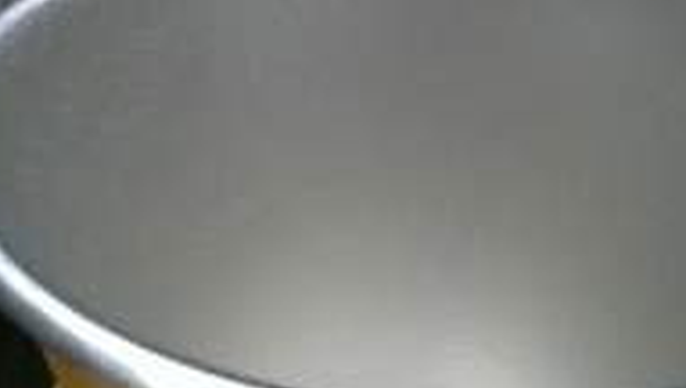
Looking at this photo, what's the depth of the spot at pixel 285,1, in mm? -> Roughly 89 mm from the viewpoint.
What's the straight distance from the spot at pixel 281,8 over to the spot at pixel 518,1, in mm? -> About 28 mm, straight-line.
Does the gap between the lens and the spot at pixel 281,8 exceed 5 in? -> no
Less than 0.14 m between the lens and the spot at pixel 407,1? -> yes
